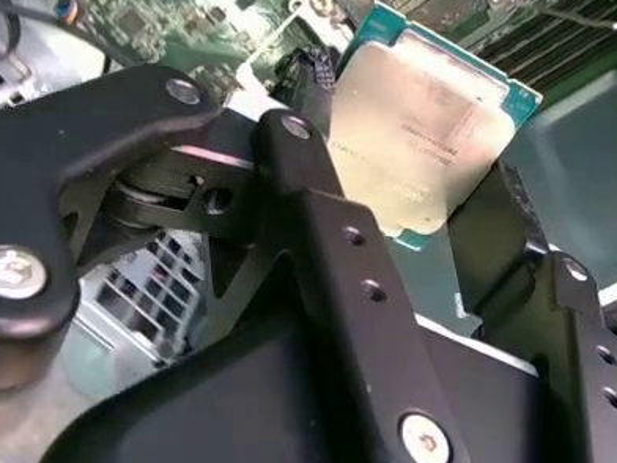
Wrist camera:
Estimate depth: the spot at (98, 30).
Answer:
The camera is 32.3 centimeters from the spot at (98, 30).
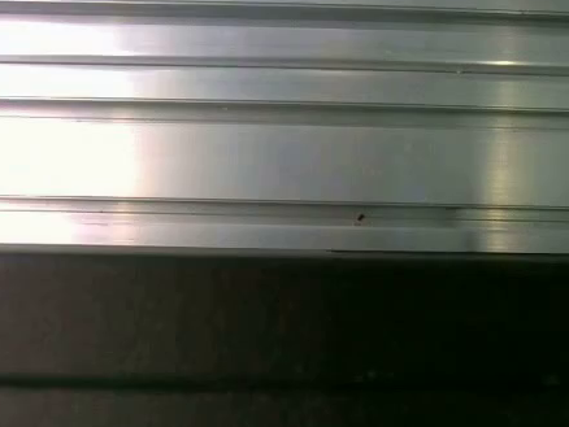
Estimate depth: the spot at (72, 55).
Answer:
The camera is 21.2 centimeters from the spot at (72, 55).
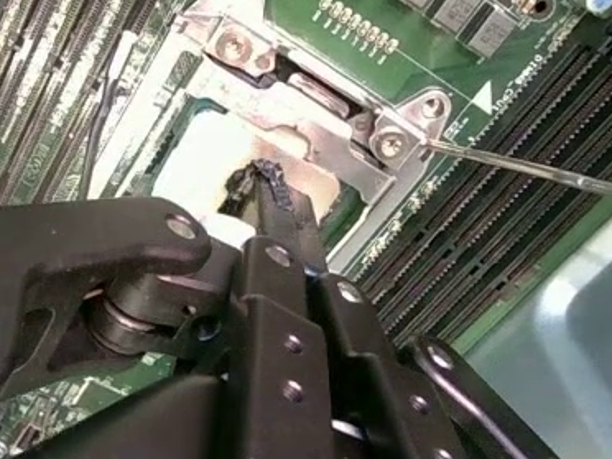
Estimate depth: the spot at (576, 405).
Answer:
The camera is 17.5 centimeters from the spot at (576, 405).
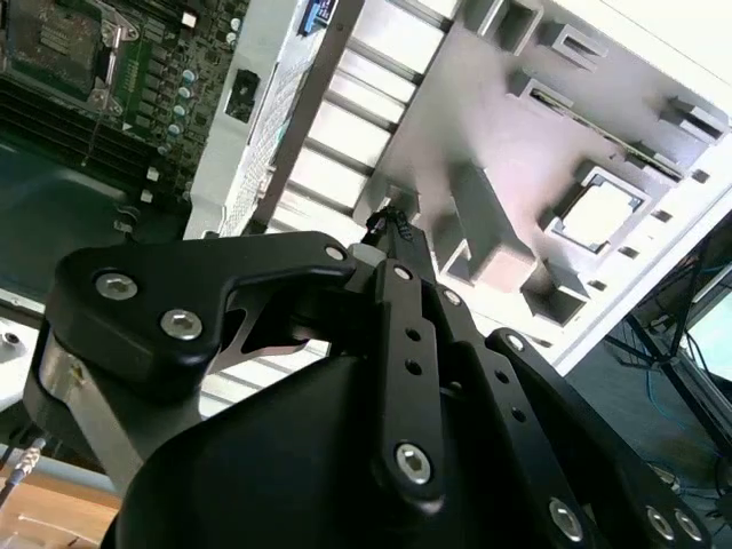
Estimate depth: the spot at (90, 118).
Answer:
The camera is 33.4 centimeters from the spot at (90, 118).
